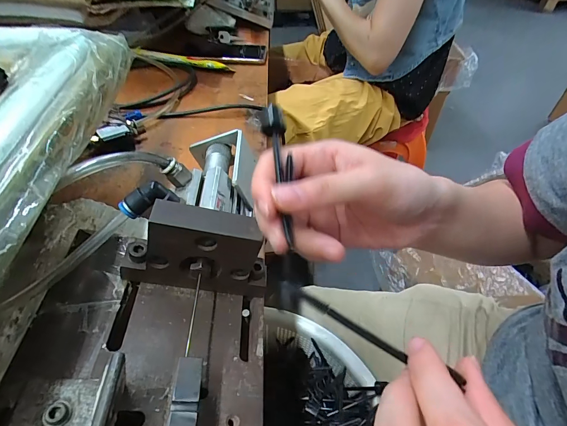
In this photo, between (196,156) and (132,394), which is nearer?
(132,394)

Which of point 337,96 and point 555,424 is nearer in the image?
point 555,424

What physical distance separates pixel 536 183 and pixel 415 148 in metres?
0.808

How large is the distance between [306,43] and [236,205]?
100.9cm

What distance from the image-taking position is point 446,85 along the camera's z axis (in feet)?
4.553

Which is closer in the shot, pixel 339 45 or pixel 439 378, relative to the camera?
pixel 439 378

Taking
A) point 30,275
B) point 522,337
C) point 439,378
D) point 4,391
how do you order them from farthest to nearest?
point 522,337, point 30,275, point 4,391, point 439,378

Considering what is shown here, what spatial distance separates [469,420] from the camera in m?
0.102

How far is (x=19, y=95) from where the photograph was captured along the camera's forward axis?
0.709 feet

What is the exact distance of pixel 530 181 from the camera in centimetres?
27.6

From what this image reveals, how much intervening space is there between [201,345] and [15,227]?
0.128m

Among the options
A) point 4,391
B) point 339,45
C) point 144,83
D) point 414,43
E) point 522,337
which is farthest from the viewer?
point 339,45

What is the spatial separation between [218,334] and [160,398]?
0.052 meters

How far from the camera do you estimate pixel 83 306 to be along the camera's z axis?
214 mm

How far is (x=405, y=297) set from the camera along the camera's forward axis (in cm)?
44.2

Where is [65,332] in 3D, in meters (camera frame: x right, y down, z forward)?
(-0.136, 0.074, 0.203)

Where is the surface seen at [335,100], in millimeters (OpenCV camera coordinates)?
(116, -251, 728)

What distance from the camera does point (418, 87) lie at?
0.793 m

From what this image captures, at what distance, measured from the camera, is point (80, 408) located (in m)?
0.176

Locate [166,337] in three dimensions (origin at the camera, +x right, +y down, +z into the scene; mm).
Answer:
(-78, 83, 219)

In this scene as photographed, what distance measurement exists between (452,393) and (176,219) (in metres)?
0.160

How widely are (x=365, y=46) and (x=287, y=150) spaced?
23.89 inches

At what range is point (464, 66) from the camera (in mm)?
1327
